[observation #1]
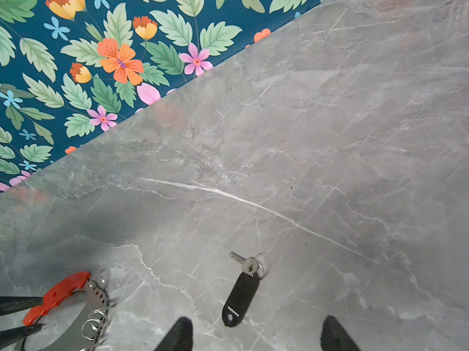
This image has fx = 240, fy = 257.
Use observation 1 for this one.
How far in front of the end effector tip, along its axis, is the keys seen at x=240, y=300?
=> about 89 mm
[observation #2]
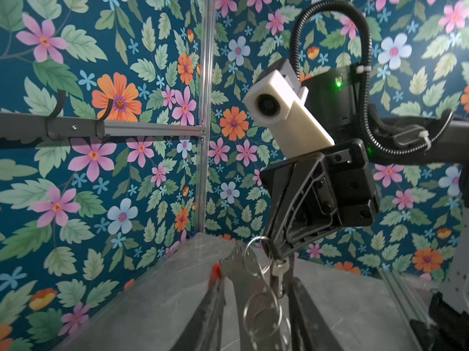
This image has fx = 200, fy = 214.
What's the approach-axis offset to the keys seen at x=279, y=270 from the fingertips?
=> about 33 mm
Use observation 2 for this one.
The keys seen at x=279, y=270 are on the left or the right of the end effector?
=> right
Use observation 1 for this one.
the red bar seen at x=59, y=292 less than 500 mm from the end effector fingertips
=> yes
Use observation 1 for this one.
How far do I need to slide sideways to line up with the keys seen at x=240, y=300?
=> 11 mm to the left
